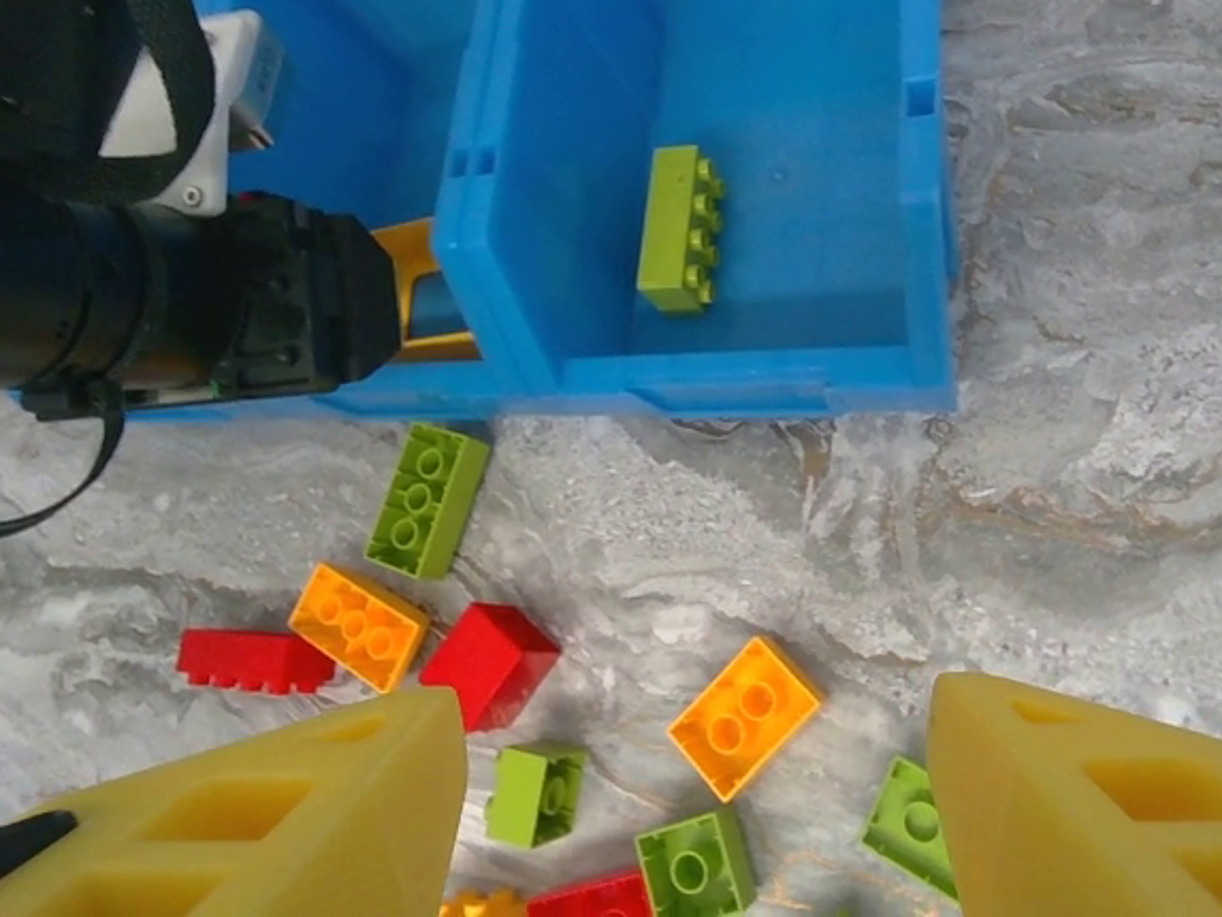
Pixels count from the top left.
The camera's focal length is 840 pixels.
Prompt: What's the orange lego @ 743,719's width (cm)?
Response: 3.2cm or so.

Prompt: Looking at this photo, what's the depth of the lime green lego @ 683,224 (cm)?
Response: The depth is 33.5cm.

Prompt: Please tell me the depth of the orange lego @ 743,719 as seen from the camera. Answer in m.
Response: 0.290m.

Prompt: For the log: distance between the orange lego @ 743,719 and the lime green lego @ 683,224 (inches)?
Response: About 7.4in, straight-line.

